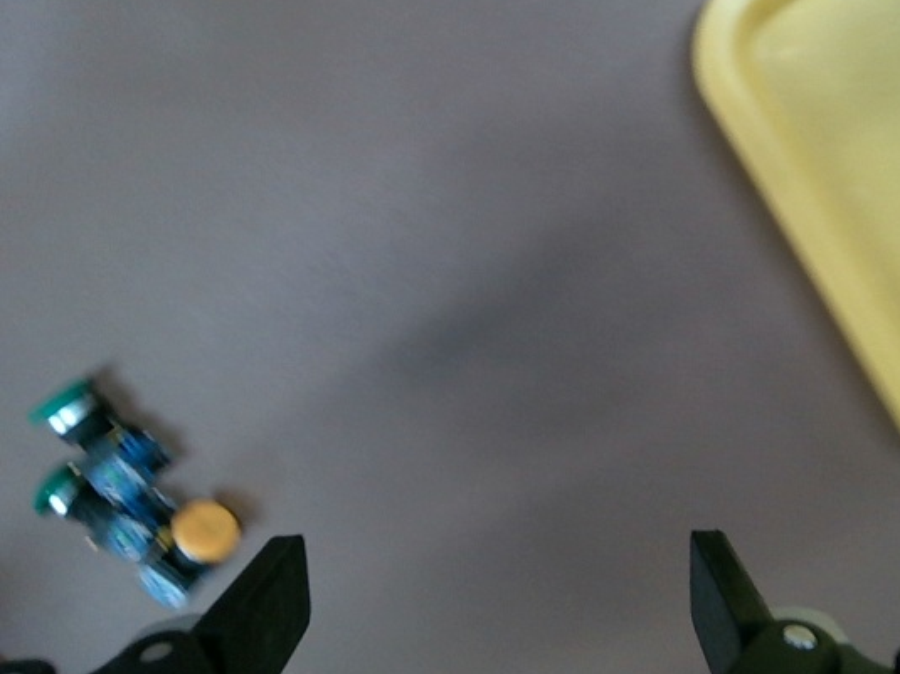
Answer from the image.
**How much do the fingers need to go left or right to get in line with the yellow tray at (887, 52)?
[A] left: 15.7 centimeters
[B] right: 15.7 centimeters**
B

**What distance lies between the yellow button at (204, 526) and the tips of the gripper?
[A] 33.4 centimeters
[B] 21.1 centimeters**
A

**What distance along the pointing axis separates the jaws from the yellow tray at (887, 52)?
[A] 12.4 centimeters
[B] 8.7 centimeters**
A

**From the camera's perspective on the wrist, up or down to point at the yellow tray at (887, 52)?
[A] down
[B] up**
B

